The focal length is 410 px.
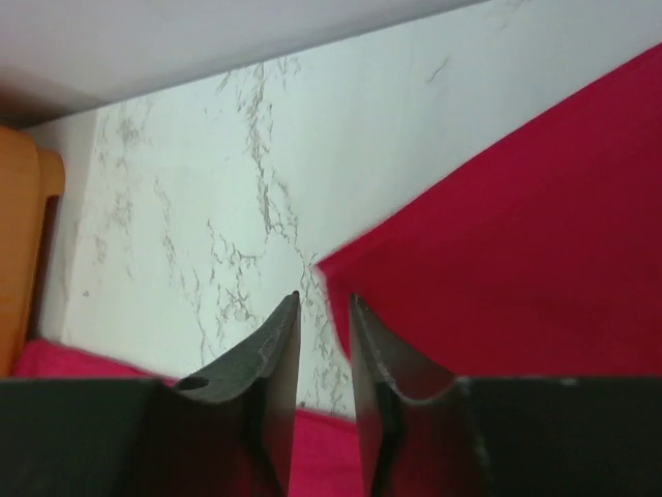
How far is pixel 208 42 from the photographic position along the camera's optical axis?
0.782ft

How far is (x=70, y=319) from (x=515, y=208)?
391 mm

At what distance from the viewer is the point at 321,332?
191 mm

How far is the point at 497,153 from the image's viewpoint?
5.31 inches

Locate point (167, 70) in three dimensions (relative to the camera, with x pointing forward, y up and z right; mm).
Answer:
(288, 128, -116)

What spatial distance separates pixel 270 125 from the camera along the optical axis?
0.228m

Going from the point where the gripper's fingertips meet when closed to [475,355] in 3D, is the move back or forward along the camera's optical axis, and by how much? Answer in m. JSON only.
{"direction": "back", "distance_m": 0.022}

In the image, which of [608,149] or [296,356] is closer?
[608,149]

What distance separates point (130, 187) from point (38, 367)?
20.1 centimetres

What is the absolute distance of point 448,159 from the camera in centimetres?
16.1

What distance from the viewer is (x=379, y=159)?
0.594ft

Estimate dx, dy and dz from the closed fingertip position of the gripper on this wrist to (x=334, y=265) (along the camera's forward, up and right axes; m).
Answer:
(0.032, 0.014, 0.004)

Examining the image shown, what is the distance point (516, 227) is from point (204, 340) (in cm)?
19.1

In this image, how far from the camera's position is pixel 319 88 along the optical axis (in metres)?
0.208

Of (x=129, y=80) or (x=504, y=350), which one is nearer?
(x=504, y=350)

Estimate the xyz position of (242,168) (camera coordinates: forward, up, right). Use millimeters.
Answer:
(239, 48, -51)

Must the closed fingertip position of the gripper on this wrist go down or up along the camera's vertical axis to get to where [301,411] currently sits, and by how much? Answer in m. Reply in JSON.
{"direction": "down", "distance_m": 0.056}

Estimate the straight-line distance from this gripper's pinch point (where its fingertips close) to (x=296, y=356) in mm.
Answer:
21

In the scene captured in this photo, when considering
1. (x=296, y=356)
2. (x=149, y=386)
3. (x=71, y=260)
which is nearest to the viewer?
(x=149, y=386)

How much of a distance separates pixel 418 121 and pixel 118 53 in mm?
221

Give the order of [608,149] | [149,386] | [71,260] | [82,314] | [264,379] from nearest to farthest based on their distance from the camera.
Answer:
[149,386] → [264,379] → [608,149] → [82,314] → [71,260]

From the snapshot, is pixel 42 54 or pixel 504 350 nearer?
pixel 504 350

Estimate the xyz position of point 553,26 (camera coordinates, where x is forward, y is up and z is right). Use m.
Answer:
(0.142, 0.079, 0.080)

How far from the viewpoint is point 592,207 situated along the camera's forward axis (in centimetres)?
11.0

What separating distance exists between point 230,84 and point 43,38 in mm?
133

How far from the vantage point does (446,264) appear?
0.455 feet

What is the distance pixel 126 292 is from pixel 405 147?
24.5 centimetres
